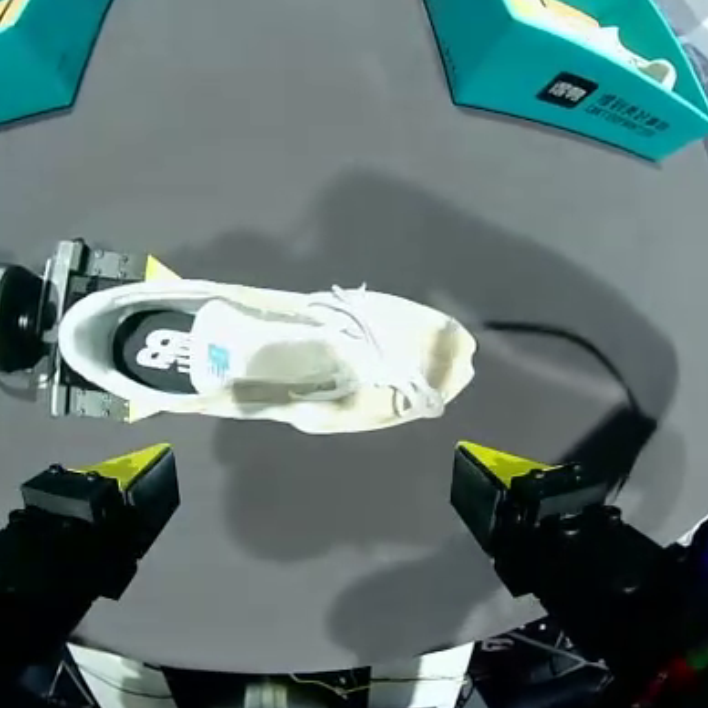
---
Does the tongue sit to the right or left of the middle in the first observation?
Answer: left
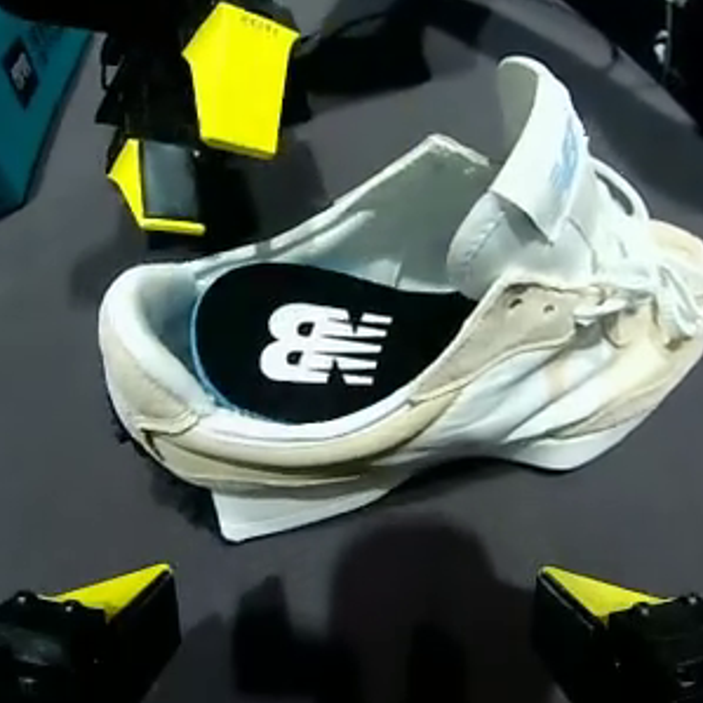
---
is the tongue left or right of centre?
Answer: right
